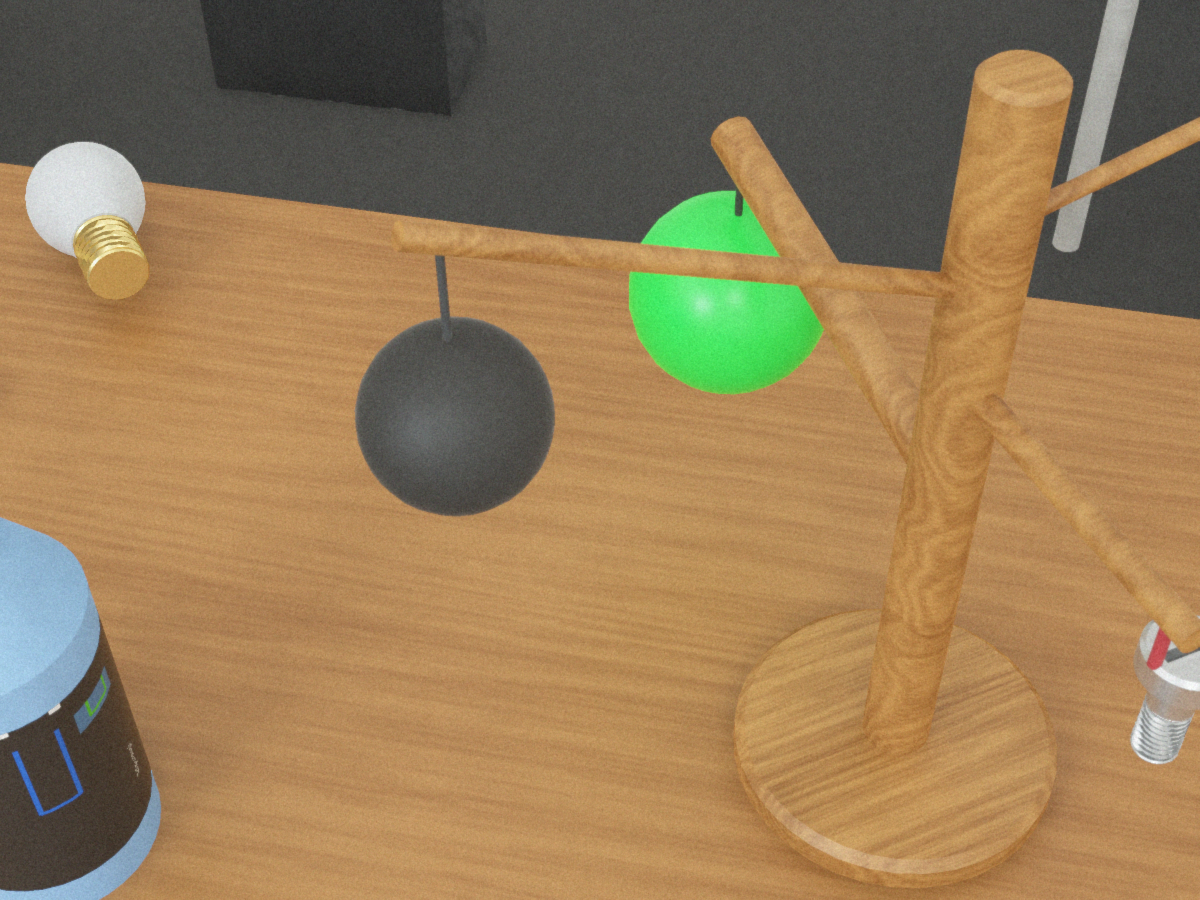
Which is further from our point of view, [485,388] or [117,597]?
[117,597]

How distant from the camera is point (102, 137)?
1.965m

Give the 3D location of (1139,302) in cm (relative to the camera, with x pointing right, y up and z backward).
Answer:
(55.4, 15.2, -174.6)

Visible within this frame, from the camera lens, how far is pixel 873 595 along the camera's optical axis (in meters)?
0.596

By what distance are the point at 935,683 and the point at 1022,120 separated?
20.3 centimetres

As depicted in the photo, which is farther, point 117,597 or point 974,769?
point 117,597

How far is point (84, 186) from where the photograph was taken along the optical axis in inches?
27.43

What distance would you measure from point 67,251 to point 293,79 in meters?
1.346

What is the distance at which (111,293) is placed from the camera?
68.9cm

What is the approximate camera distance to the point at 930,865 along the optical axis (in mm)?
506

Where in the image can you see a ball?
[455, 417]

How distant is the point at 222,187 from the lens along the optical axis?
6.219 ft

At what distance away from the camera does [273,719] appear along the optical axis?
560 mm

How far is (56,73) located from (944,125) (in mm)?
1066

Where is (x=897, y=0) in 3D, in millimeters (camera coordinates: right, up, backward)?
(379, 573, -2167)

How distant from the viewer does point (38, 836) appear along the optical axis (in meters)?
0.481

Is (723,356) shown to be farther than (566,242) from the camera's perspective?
Yes

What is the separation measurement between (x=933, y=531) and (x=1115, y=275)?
140.7cm
